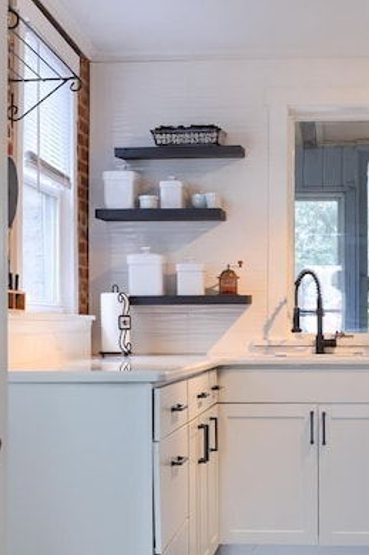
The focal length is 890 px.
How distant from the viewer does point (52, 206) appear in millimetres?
4477

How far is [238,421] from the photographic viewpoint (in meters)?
4.11

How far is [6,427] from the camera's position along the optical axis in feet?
4.74

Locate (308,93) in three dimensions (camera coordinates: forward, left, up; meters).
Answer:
(4.87, -0.68, 1.00)

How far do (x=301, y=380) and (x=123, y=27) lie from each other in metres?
1.97

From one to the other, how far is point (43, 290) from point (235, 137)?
1.40 metres

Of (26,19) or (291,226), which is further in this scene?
(291,226)

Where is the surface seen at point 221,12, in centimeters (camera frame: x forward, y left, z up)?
(432, -18, 126)

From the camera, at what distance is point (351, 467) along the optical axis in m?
4.04

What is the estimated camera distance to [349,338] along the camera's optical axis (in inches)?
188

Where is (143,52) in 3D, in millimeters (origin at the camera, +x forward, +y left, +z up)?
(4927, 212, 1207)

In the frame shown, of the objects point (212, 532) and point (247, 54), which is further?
point (247, 54)

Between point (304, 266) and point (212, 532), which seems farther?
point (304, 266)

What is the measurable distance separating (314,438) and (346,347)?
2.73 ft

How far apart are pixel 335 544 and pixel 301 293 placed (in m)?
1.43

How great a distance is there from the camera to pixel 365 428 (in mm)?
4055

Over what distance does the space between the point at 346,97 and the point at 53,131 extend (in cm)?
160

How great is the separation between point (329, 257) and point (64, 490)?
8.83ft

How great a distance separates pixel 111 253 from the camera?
4951 millimetres

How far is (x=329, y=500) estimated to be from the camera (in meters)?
4.04

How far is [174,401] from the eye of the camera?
9.47ft
